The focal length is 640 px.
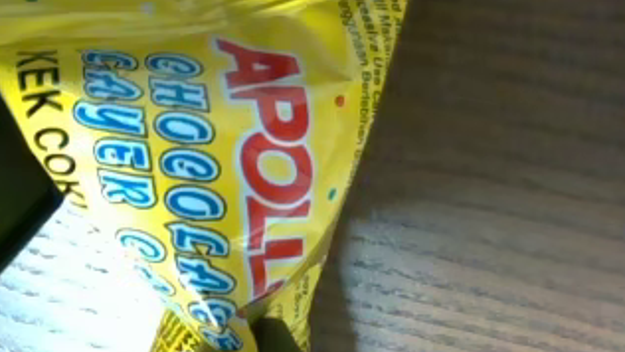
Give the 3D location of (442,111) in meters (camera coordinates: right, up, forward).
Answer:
(0.019, 0.010, 0.097)

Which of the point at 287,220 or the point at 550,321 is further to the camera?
the point at 550,321

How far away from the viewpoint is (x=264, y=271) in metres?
0.079

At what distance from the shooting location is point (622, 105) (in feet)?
0.310

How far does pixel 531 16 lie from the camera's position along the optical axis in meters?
0.090

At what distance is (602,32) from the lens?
3.55 inches

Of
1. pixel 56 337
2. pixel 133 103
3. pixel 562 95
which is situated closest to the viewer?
pixel 133 103

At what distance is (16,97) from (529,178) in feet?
0.241

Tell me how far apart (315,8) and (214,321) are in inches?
1.58

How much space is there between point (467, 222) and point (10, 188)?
7.0cm

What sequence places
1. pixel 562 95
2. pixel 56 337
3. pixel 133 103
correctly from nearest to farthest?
pixel 133 103
pixel 562 95
pixel 56 337

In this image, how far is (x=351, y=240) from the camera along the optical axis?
0.357 feet

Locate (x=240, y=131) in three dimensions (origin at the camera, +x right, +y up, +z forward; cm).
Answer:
(-0.8, 0.5, 7.4)

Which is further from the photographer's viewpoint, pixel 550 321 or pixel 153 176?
pixel 550 321

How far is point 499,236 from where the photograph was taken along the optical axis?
105 mm

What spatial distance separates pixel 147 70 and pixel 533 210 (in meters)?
0.063

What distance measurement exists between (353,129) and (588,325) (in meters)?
0.059

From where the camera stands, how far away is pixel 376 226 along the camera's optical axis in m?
0.107

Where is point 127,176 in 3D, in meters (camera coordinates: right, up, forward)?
(-0.022, 0.000, 0.074)

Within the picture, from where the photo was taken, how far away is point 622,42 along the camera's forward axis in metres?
0.091

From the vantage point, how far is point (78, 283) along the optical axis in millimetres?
120

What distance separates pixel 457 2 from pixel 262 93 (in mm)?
34
